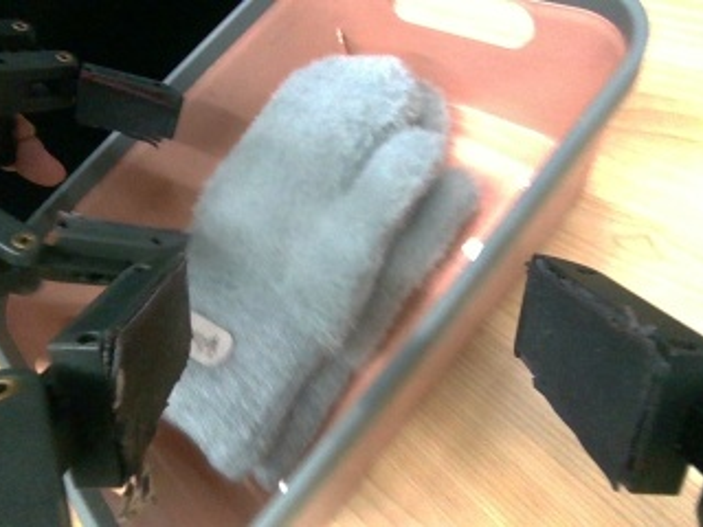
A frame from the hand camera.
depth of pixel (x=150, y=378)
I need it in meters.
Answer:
0.077 metres
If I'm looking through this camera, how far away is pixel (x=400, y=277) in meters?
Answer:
0.209 metres
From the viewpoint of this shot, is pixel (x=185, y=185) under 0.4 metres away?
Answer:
yes
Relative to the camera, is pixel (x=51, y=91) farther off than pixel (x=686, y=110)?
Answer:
no
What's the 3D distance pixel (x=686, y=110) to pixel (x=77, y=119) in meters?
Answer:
0.287 metres
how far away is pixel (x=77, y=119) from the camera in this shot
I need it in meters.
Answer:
0.186 metres
